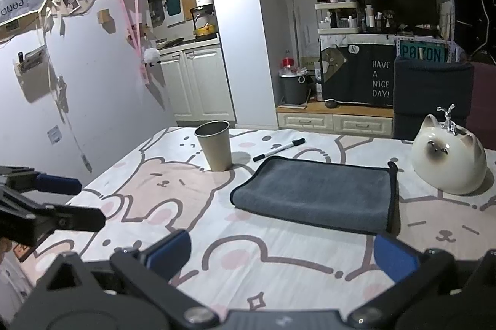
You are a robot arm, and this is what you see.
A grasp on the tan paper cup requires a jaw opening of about 0.066 m.
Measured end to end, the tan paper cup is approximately 0.121 m.
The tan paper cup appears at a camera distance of 0.605 m.
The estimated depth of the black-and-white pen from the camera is 0.736 m.
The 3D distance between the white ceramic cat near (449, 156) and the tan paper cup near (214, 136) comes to 0.483 m.
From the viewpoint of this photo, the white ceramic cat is 0.462 m away.
